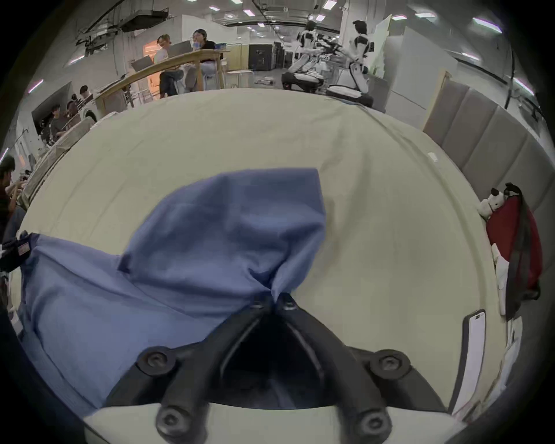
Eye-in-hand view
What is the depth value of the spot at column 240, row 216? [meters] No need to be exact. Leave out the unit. 0.13
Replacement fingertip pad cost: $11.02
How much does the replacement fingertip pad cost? The replacement fingertip pad costs $11.02.
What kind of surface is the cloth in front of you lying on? It is lying on a wide, pale cream-coloured surface that looks like a bed or a covered table.
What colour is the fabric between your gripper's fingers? Dusty blue
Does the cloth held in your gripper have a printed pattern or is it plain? The cloth is plain, with no printed pattern.
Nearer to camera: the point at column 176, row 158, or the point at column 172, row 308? point at column 172, row 308
